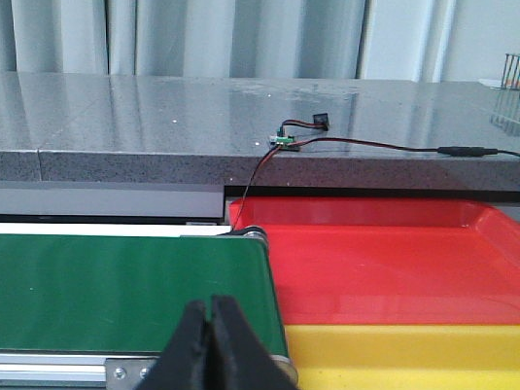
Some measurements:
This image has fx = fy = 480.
Query: Report the horizontal and vertical correction that brings the gripper in line with the yellow tray at 410,387. A rough figure will do.
Result: The horizontal and vertical correction to target the yellow tray at 410,387 is 15 cm right and 18 cm down.
Query: How much distance separates the camera from the yellow tray at 410,387? A rough figure will do.
Result: In camera coordinates, the yellow tray at 410,387 has a depth of 35 cm.
Query: Would the red tray at 355,261 remain out ahead of the end effector after it moves 70 cm forward? Return a boolean.
Result: false
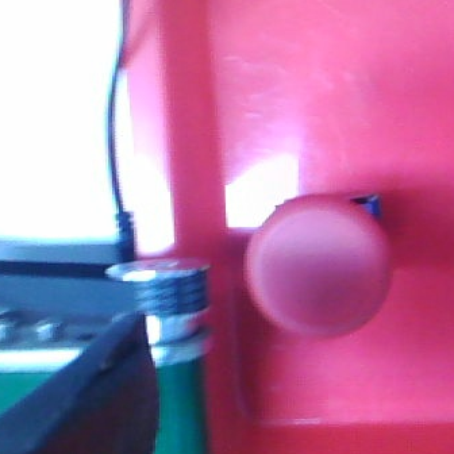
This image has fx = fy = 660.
Query: How much distance separates the camera from the red-capped push button at 318,262? A rough figure will do.
Result: In camera coordinates, the red-capped push button at 318,262 has a depth of 17 cm.
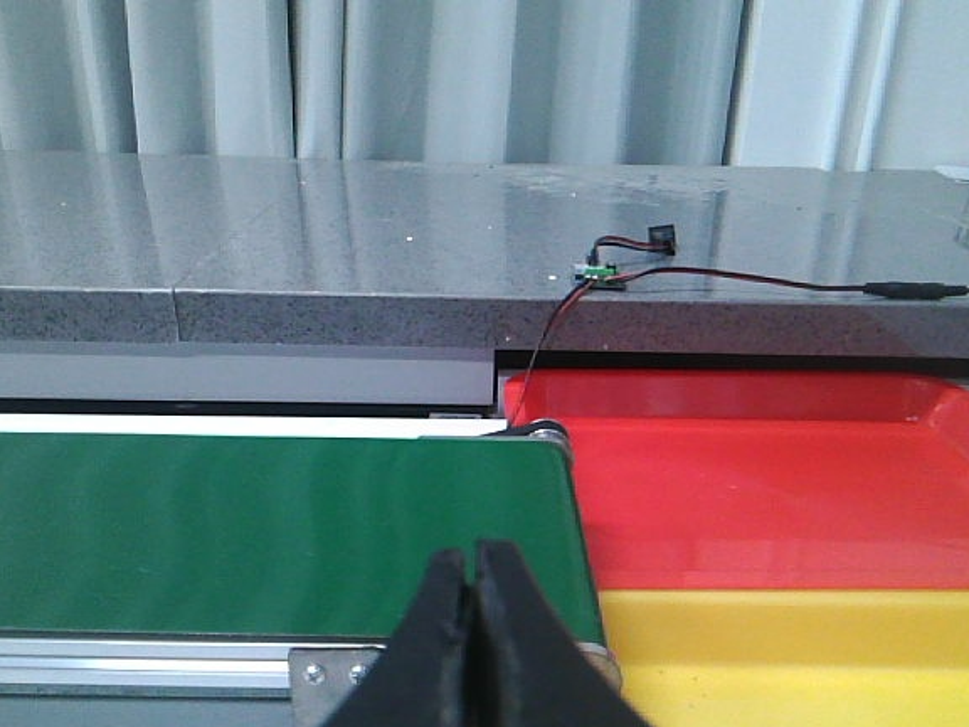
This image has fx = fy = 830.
Query: How much distance separates the camera from the yellow tray at 853,699? A rough figure will do.
Result: In camera coordinates, the yellow tray at 853,699 has a depth of 35 cm.
